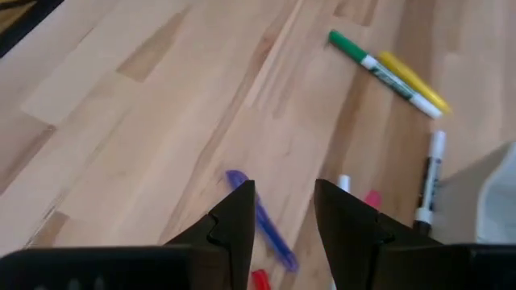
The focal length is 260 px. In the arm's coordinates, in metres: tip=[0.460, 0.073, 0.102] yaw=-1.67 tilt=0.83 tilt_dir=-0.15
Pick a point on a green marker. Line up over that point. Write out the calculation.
Green marker: pixel (339, 40)
Spot straight below the gripper: (270, 230)
Gap right in the picture ~ 0.072 m
Gap up in the picture ~ 0.187 m
Picture right, in the arm's axes = (cos(yaw), sin(yaw)) = (cos(-1.67), sin(-1.67)) = (-0.099, -0.995)
Picture up, in the arm's axes = (-sin(yaw), cos(yaw)) = (0.995, -0.099)
Move = gap right * picture right + gap up * picture up = 0.072 * (-0.099, -0.995) + 0.187 * (0.995, -0.099) = (0.179, -0.090) m
Target = tip + move = (0.460, 0.073) + (0.179, -0.090) = (0.639, -0.017) m
Length of the move = sqrt(0.179**2 + (-0.090)**2) = 0.200 m
Lined up already (within 0.02 m)? 0.200 >= 0.02, so no
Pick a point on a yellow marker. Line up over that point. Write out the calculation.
Yellow marker: pixel (393, 64)
Spot straight below the gripper: (270, 230)
Gap right in the picture ~ 0.123 m
Gap up in the picture ~ 0.159 m
Picture right, in the arm's axes = (cos(yaw), sin(yaw)) = (cos(-1.67), sin(-1.67)) = (-0.099, -0.995)
Picture up, in the arm's axes = (-sin(yaw), cos(yaw)) = (0.995, -0.099)
Move = gap right * picture right + gap up * picture up = 0.123 * (-0.099, -0.995) + 0.159 * (0.995, -0.099) = (0.146, -0.138) m
Target = tip + move = (0.460, 0.073) + (0.146, -0.138) = (0.606, -0.065) m
Length of the move = sqrt(0.146**2 + (-0.138)**2) = 0.201 m
Lined up already (within 0.02 m)? 0.201 >= 0.02, so no
